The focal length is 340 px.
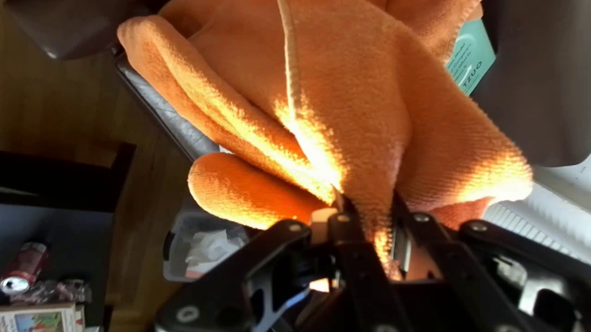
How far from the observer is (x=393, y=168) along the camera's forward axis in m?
0.15

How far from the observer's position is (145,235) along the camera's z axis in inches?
55.84

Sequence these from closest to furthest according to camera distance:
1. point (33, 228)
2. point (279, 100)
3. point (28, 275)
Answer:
point (279, 100) < point (28, 275) < point (33, 228)

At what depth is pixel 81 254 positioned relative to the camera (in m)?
0.93

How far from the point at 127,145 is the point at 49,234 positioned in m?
0.42

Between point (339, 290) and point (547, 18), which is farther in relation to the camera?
point (547, 18)

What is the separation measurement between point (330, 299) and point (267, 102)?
11.7 centimetres

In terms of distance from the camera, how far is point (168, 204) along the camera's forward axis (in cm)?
137.6

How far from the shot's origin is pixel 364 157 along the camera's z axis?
0.495ft

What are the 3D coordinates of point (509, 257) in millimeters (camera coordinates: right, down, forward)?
(67, 28, 106)

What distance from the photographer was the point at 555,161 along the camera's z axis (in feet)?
2.74

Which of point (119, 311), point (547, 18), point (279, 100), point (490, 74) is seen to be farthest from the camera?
point (119, 311)

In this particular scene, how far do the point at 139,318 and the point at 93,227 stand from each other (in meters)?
0.90

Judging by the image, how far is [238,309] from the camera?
0.09 meters

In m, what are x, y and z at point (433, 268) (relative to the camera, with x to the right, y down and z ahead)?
(0.039, 0.029, 0.097)

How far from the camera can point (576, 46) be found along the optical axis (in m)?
0.63

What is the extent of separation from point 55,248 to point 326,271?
1.03 m

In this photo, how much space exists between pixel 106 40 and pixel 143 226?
0.98 m

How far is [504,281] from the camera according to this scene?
0.11 meters

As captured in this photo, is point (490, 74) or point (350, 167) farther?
point (490, 74)

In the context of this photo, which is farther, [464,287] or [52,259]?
[52,259]

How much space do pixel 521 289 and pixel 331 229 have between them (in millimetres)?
62

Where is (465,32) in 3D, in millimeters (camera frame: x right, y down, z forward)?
(260, -209, 525)
